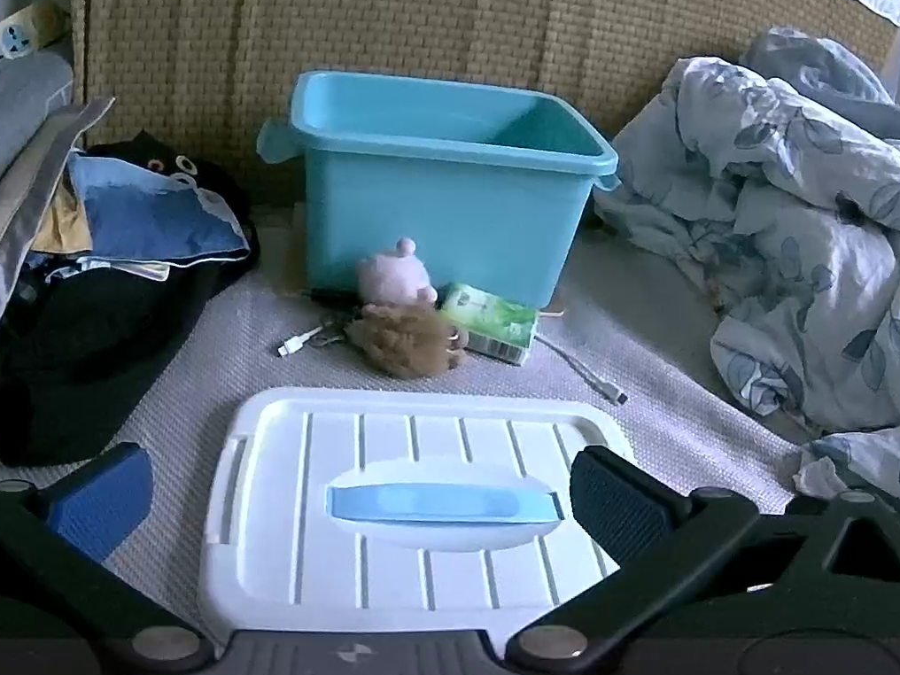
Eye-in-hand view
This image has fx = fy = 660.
Vertical direction in the photo, the teal storage bin located at column 484, row 174 to the brown plush located at column 411, row 341: down.
Looking at the image, the teal storage bin located at column 484, row 174 is positioned relative to the pink plush located at column 391, row 277 in this vertical direction: up.
The position of the pink plush located at column 391, row 277, relative to the green tissue pack located at column 500, row 329 in the camera's left/right, up/down and forward/back directions, is 8.4 centimetres left, 4.0 centimetres up and 1.3 centimetres back.
